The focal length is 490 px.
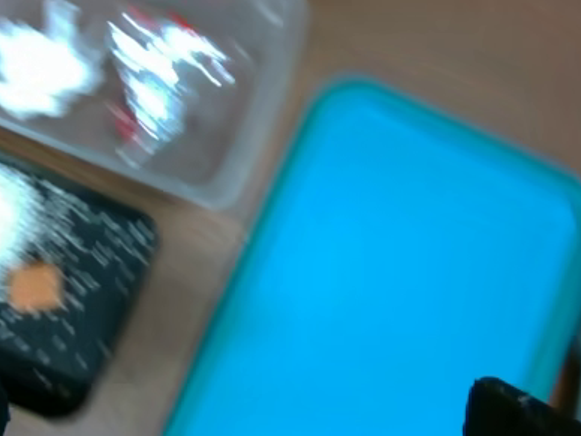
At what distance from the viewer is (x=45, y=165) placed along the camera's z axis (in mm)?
421

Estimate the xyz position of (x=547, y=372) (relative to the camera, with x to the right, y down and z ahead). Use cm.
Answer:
(24.3, 14.7, 48.8)

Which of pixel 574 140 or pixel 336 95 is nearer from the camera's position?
pixel 336 95

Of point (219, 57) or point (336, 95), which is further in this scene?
point (336, 95)

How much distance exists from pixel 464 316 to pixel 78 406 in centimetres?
36.6

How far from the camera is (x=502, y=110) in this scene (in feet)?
1.679

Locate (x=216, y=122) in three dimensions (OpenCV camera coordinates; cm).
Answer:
(-7.1, -9.0, 45.5)

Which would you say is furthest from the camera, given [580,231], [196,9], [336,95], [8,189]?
[580,231]

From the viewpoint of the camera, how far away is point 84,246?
0.420 meters

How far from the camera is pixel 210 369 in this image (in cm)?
43.0

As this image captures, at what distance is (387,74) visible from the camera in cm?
49.2

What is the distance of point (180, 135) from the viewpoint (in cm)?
44.7

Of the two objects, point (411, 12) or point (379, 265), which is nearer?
point (379, 265)

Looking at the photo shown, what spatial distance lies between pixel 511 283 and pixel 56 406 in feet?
1.437

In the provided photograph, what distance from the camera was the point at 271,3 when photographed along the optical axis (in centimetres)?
39.3

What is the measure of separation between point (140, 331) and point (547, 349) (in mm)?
386

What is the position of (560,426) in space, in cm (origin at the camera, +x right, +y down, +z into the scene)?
(4.0, 3.1, 7.6)

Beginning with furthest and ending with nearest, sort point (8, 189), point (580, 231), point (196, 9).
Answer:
point (580, 231)
point (196, 9)
point (8, 189)

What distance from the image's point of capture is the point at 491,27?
1.701ft

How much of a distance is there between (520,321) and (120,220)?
391 millimetres

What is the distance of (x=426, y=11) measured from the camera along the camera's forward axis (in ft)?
1.662

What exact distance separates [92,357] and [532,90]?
1.640 ft

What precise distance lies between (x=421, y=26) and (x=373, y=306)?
11.11 inches
